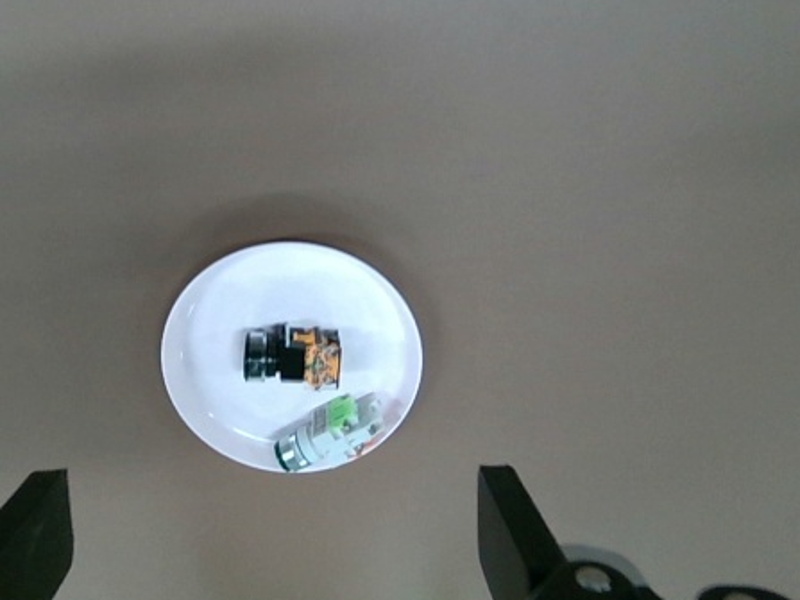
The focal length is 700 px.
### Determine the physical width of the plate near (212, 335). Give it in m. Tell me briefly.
The real-world width of the plate near (212, 335) is close to 0.185 metres.

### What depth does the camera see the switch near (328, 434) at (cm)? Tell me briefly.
The switch near (328, 434) lies at roughly 48.7 centimetres from the camera.

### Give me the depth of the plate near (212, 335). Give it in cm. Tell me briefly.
Along the camera's viewing axis, the plate near (212, 335) is 49.7 centimetres out.

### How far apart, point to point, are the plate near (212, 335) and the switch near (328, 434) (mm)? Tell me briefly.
Measured in 3D, the distance from the plate near (212, 335) to the switch near (328, 434) is 108 millimetres.

